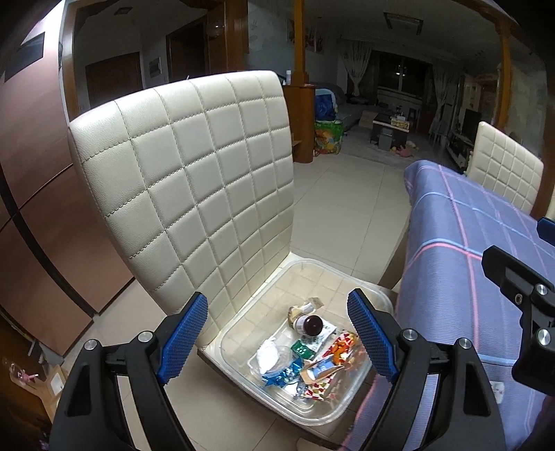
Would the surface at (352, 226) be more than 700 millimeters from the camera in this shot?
Yes
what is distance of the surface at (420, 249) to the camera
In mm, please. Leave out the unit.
274
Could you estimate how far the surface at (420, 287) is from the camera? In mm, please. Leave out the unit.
222
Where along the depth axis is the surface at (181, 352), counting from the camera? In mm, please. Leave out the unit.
76
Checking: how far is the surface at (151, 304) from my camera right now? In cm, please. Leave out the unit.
99.4
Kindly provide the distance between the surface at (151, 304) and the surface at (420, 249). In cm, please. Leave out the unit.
122.9
